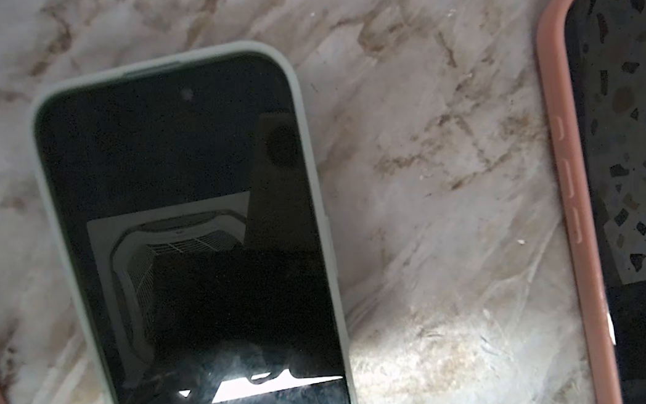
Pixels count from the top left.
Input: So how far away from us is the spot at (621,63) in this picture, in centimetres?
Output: 12.0 cm
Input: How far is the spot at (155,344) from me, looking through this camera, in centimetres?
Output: 11.6 cm
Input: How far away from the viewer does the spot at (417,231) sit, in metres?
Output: 0.130 m
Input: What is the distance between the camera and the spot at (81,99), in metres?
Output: 0.107 m
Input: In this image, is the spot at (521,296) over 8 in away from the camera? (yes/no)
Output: No
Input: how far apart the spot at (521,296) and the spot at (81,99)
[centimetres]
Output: 14.1 cm
